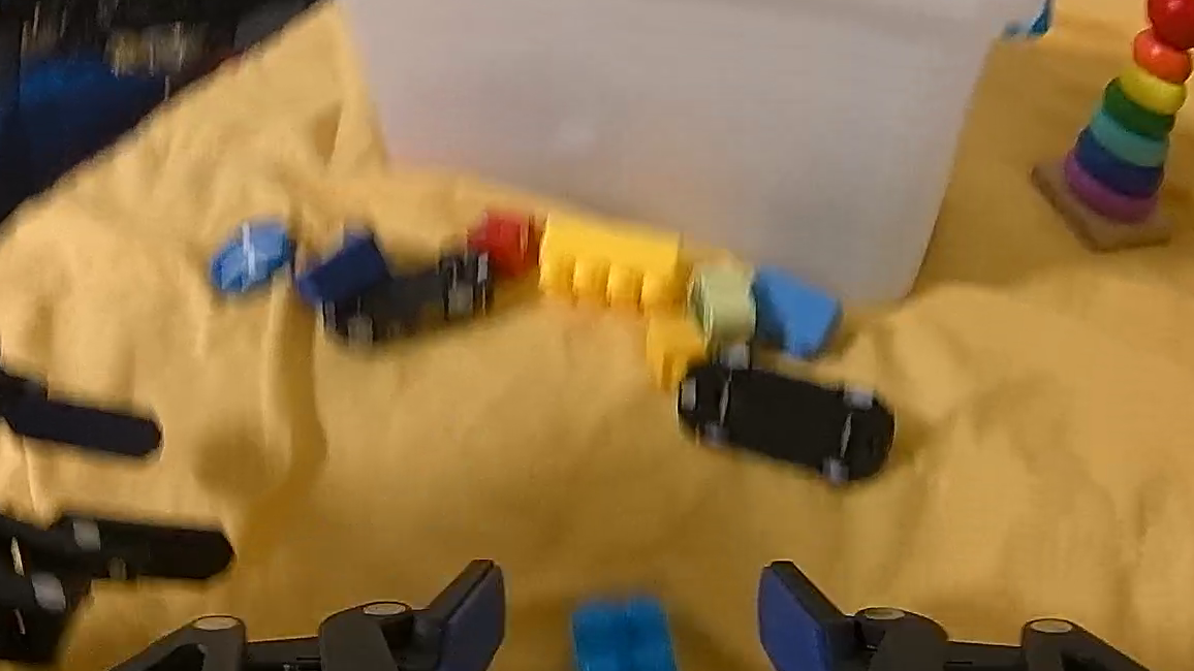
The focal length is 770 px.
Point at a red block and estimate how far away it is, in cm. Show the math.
Location: (509, 236)
Edge pixels: (499, 275), (506, 212)
Span in the image = √((506 - 499)² + (275 - 212)²) = 63 px
True span ≈ 2.3 cm
Depth = focal length × true span / span in the image = 770 × 2.3 / 63 = 28.1 cm
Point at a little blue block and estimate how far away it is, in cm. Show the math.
Location: (796, 316)
Edge pixels: (753, 296), (832, 335)
Span in the image = √((832 - 753)² + (335 - 296)²) = 88 px
True span ≈ 2.8 cm
Depth = focal length × true span / span in the image = 770 × 2.8 / 88 = 24.5 cm
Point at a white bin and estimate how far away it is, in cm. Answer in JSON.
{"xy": [733, 41], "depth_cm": 20.6}
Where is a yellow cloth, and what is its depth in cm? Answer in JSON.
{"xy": [1100, 418], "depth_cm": 22.3}
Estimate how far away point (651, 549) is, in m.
0.20
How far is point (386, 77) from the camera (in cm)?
27.6
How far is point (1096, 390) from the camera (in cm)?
23.0
